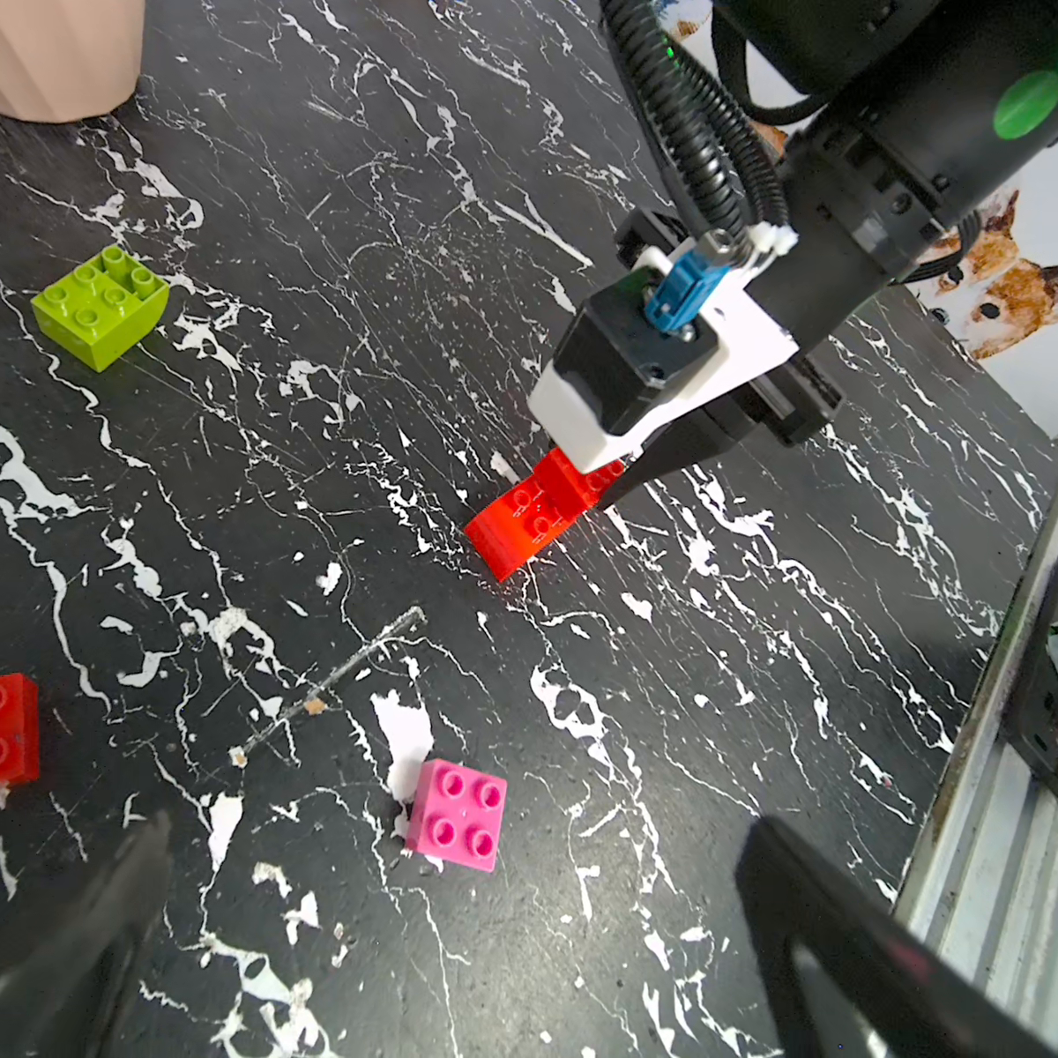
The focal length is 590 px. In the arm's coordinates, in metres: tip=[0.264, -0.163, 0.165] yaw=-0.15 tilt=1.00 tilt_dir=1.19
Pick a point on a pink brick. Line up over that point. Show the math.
Pink brick: at (455, 813)
Where the gripper would land: (321, 854)
Offset right in the image ≈ 0.047 m
Offset up in the image ≈ 0.013 m
Image right, in the arm's axes = (cos(yaw), sin(yaw)) = (cos(-0.15), sin(-0.15)) = (0.989, -0.149)
Image up, in the arm's axes = (-sin(yaw), cos(yaw)) = (0.149, 0.989)
Move = offset right × image right + offset up × image up = 0.047 × (0.989, -0.149) + 0.013 × (0.149, 0.989) = (0.048, 0.006) m
New position = tip + move = (0.264, -0.163) + (0.048, 0.006) = (0.312, -0.157) m
Length of the move = √(0.048² + 0.006²) = 0.048 m
Lined up before moving (within 0.02 m)? 0.048 ≥ 0.02, so no
